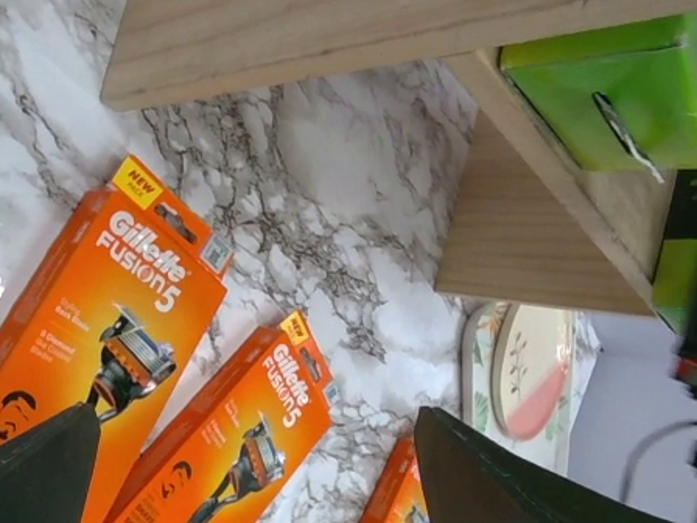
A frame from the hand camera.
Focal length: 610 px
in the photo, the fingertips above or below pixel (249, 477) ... above
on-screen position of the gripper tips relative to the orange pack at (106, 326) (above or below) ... below
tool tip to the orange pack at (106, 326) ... 20.5 centimeters
